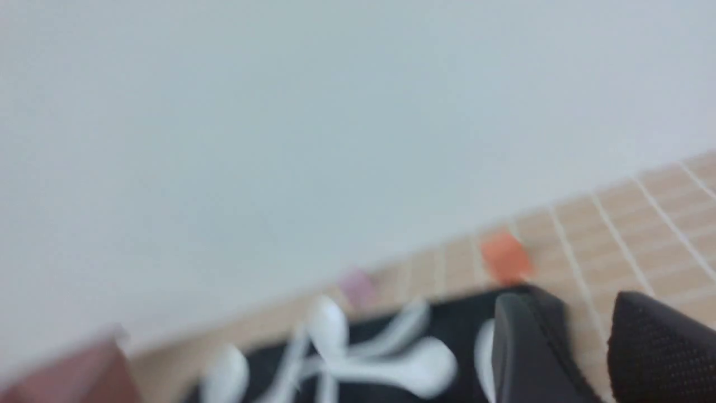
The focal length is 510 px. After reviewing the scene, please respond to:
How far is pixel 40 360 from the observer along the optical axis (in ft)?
2.893

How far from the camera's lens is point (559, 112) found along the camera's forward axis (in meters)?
0.568

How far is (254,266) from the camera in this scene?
725mm

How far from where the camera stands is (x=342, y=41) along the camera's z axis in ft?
1.853

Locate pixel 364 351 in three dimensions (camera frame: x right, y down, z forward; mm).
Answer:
(-4, 143, 517)

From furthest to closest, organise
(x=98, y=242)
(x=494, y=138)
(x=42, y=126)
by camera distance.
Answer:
(x=98, y=242)
(x=42, y=126)
(x=494, y=138)

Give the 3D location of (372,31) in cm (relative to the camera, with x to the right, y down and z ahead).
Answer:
(0.4, -19.6, 55.5)

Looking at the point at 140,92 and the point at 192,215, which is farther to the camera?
the point at 192,215

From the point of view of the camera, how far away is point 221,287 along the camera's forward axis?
75.1 centimetres

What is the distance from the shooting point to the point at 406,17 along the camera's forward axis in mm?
544

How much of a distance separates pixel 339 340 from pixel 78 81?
45.2cm

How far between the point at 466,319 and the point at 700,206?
24.7cm

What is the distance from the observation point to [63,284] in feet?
2.599

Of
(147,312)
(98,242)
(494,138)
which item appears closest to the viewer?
(494,138)

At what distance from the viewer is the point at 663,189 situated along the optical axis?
54.2cm

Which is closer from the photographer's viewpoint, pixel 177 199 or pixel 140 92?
pixel 140 92

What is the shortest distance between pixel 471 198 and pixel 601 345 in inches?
10.65

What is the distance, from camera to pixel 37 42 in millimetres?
614

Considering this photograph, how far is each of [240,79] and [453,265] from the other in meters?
0.336

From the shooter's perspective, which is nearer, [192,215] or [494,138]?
[494,138]

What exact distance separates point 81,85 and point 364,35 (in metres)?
0.361

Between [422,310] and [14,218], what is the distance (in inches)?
24.69

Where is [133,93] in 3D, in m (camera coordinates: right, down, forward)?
(-0.290, -0.145, 0.629)
